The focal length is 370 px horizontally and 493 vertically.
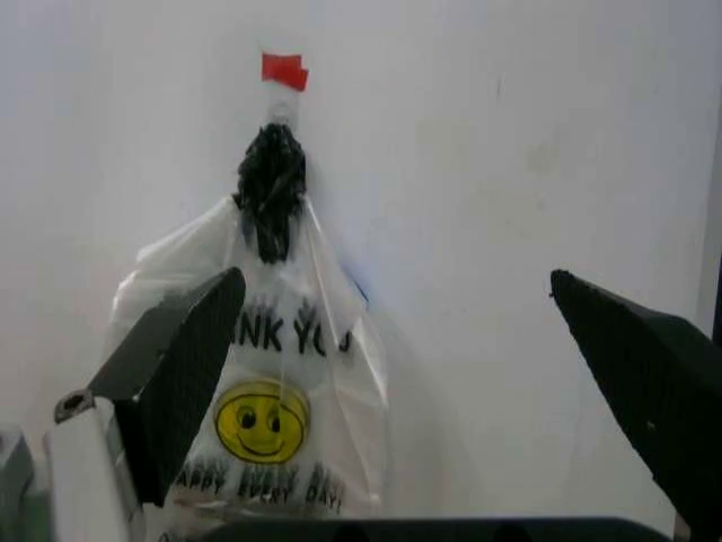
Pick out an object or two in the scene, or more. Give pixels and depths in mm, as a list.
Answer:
- garbage bag (271, 384): 434 mm

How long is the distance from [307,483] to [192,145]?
1.142 ft

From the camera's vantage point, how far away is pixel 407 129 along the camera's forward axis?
444mm

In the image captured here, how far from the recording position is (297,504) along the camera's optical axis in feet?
1.420

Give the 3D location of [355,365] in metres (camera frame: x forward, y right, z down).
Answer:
(0.387, -0.001, 0.072)

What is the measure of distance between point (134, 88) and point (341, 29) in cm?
27.6

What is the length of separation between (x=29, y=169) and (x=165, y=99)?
206mm

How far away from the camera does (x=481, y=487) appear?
1.478ft

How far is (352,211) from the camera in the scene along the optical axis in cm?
45.4

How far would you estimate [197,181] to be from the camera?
470mm

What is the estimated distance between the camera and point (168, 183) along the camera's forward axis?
1.553 ft

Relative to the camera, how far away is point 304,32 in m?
0.452

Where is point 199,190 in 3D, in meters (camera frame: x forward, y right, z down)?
(0.470, -0.204, -0.081)

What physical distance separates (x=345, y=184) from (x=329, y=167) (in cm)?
2.5

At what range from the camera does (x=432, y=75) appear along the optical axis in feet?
1.441
